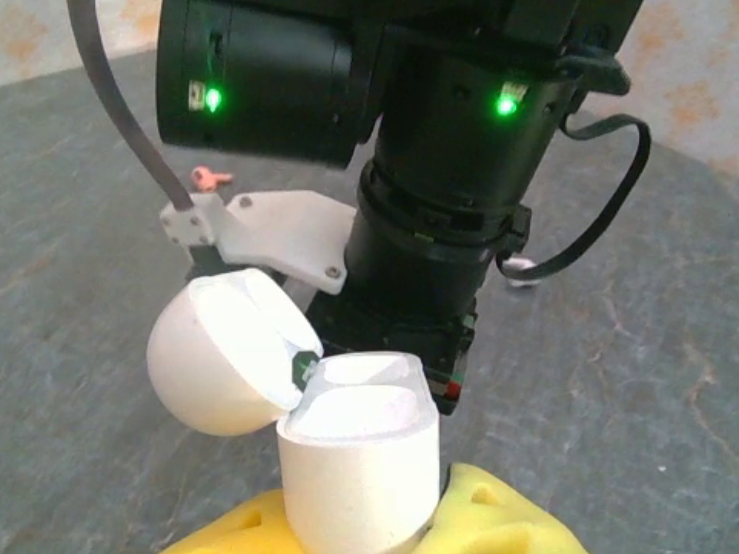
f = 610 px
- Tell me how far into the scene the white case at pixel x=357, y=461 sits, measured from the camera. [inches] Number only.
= 2.7
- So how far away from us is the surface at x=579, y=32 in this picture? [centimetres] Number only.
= 15.6
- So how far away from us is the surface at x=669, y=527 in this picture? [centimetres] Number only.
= 32.0
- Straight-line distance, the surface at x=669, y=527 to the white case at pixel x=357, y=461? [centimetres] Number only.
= 31.9
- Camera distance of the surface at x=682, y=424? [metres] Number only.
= 0.377
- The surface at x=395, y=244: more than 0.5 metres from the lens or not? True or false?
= false
